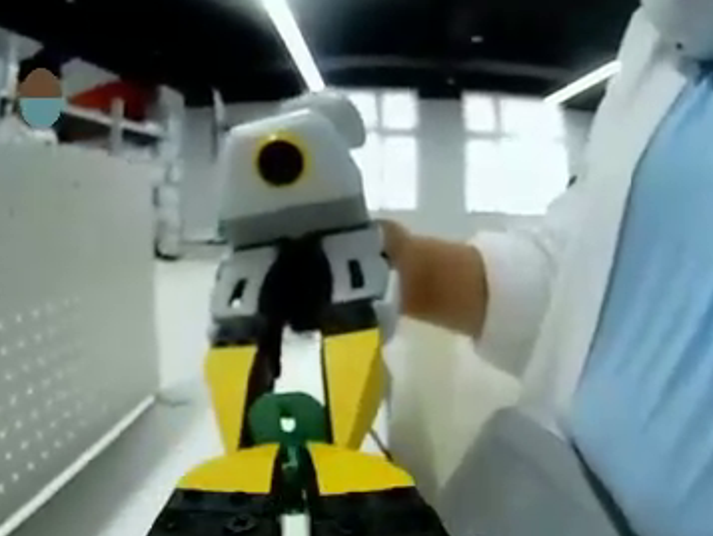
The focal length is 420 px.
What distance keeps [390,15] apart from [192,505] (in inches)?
157.46

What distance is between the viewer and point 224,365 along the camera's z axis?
0.486 ft

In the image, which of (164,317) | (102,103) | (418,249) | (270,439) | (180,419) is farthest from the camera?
(102,103)

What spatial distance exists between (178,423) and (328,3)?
138.33 inches

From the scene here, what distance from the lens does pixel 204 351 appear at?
82.0 cm

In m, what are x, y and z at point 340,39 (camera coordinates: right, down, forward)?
(-0.093, -2.290, 3.843)

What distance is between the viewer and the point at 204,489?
0.079 m

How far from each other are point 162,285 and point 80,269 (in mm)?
1078

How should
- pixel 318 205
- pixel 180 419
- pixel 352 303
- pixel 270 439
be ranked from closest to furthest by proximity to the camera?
pixel 270 439, pixel 352 303, pixel 318 205, pixel 180 419

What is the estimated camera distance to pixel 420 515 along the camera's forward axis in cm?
7.1

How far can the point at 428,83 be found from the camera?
482.8cm

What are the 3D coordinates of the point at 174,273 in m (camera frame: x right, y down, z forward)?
(-0.750, 0.026, 1.648)

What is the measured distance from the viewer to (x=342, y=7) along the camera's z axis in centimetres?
315.7

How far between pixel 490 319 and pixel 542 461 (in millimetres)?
117

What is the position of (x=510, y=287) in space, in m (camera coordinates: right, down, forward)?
(0.118, 0.015, 0.310)

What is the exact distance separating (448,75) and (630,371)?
17.144 feet

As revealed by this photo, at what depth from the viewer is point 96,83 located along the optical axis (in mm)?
3461

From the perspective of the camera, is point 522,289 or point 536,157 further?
point 536,157

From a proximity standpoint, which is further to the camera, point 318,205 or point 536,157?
point 536,157

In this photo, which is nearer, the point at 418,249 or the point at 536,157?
the point at 418,249

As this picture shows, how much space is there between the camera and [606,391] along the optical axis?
19.0 centimetres

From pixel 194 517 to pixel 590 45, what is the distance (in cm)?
486.0

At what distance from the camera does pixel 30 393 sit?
315mm
